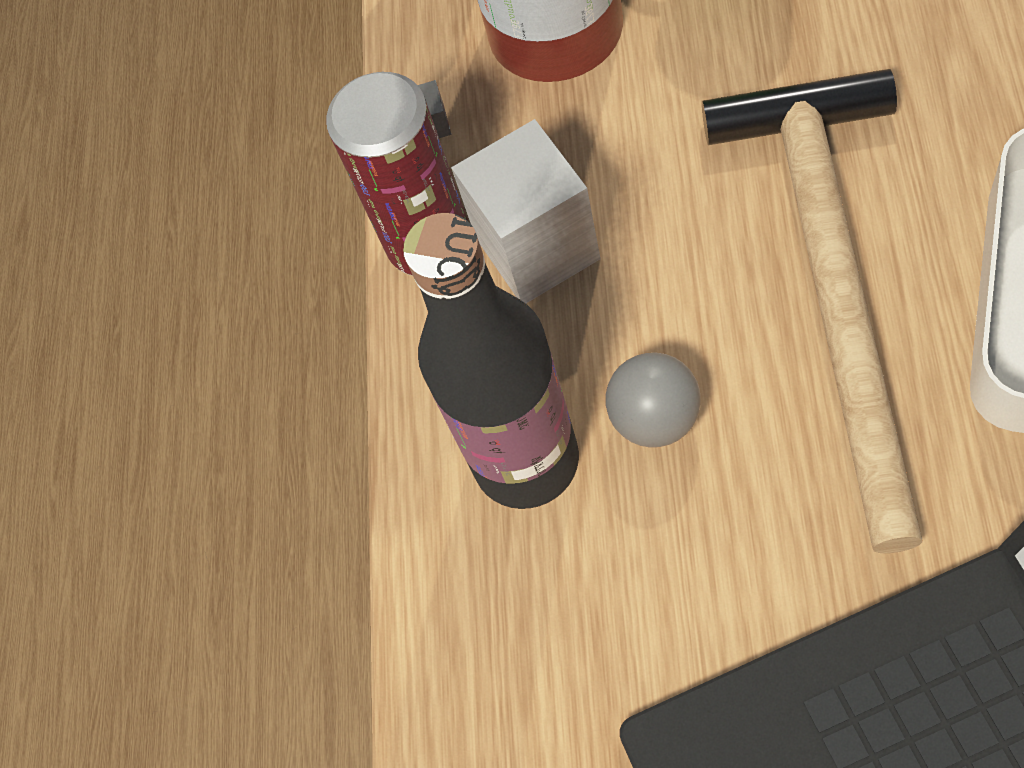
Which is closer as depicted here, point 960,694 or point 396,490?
point 960,694

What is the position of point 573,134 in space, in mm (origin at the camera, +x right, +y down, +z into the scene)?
(38, -154, 822)

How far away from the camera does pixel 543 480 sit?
2.282ft

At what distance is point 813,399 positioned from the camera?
0.725 m

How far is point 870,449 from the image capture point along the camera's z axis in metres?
0.683

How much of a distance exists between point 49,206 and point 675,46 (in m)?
1.278

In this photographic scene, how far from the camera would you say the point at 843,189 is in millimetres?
777

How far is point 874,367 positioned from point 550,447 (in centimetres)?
18.0

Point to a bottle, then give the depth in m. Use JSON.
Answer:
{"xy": [489, 369], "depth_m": 0.585}

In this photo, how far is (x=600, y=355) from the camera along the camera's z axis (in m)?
0.756

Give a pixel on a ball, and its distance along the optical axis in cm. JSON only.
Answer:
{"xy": [653, 399], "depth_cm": 68.7}

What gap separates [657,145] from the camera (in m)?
0.809

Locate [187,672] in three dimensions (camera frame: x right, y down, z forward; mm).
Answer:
(-378, 336, 1552)

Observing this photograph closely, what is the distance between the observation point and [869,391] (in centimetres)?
69.5

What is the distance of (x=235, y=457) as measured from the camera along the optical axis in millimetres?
1659

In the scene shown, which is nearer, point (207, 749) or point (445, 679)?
point (445, 679)

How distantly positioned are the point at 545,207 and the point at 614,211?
9.3 cm

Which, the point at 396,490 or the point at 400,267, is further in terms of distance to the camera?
the point at 400,267

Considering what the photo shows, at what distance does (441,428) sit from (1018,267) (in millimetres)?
332
